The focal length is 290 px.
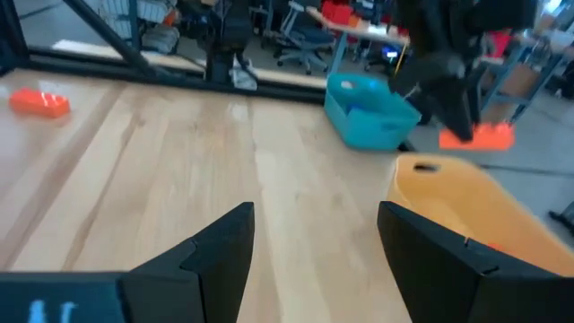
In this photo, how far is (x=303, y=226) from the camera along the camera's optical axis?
1.182 feet

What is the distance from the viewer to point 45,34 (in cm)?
242.2

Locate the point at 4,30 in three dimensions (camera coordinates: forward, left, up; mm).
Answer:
(478, 471, 219)

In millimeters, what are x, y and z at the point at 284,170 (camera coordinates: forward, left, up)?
(443, 6, -13)

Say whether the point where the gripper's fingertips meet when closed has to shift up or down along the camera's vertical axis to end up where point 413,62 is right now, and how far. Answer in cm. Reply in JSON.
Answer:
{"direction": "up", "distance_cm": 10.8}

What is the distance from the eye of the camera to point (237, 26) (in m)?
0.543

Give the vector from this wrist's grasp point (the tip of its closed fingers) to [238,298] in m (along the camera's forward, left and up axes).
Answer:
(-0.026, 0.025, -0.021)

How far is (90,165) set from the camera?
0.362 meters

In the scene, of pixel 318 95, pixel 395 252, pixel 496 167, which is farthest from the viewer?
pixel 496 167

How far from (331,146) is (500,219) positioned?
27.3 centimetres

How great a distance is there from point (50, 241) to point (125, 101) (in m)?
0.298

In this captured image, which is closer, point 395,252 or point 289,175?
point 395,252

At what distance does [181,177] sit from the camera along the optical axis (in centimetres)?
38.3

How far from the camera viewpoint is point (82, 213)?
0.305 m

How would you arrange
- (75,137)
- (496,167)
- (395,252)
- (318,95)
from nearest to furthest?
(395,252) < (75,137) < (318,95) < (496,167)

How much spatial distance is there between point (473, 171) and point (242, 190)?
326 millimetres

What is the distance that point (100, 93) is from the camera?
0.506 metres

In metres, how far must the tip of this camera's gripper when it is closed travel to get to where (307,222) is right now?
0.265

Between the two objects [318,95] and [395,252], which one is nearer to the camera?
[395,252]

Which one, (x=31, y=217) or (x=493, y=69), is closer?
(x=31, y=217)

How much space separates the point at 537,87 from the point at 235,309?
406.9cm

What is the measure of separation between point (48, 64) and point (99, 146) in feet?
0.869

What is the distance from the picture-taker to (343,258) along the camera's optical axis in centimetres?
33.5

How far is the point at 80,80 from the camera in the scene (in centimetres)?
52.7

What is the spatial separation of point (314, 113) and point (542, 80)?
3.599 meters

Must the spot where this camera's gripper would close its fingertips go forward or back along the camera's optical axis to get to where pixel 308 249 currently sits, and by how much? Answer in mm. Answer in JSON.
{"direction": "forward", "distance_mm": 225}

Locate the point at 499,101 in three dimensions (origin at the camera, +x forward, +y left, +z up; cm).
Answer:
(303.5, -222.4, 64.0)
